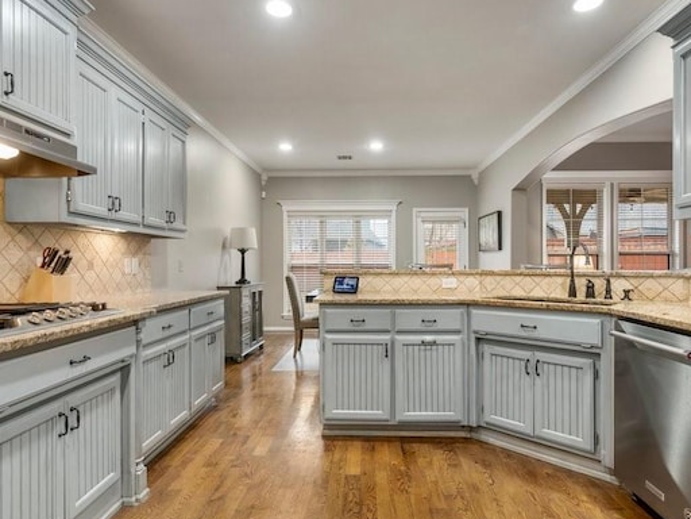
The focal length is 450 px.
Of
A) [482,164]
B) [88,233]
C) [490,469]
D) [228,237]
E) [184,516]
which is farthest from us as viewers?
[482,164]

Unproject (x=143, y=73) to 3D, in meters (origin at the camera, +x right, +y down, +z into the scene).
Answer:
(-1.57, -1.45, 3.55)

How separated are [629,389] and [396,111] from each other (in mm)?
3287

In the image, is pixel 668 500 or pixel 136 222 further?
pixel 136 222

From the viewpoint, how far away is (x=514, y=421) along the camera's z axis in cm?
270

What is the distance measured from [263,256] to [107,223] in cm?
482

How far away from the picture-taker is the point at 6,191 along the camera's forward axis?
90.1 inches

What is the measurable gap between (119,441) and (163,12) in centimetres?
240

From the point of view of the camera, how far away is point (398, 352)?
9.61ft

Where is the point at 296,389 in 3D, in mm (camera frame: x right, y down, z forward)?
(-448, 1192, 4086)

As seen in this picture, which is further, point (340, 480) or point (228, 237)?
point (228, 237)

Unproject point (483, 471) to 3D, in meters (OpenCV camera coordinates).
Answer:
(0.78, 1.20, 2.50)

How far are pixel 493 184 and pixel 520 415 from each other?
173 inches

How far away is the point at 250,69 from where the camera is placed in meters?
3.51

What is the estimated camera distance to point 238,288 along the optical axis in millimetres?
5232

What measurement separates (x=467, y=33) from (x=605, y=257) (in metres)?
4.37

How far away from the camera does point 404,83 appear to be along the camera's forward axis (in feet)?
12.4

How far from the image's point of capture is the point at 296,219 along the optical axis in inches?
298

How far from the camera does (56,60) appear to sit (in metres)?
2.18

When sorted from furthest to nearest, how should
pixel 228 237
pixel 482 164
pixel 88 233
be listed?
pixel 482 164 → pixel 228 237 → pixel 88 233

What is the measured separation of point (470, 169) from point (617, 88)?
4.16 m

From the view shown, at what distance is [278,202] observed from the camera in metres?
7.49

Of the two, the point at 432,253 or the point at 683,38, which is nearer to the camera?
the point at 683,38
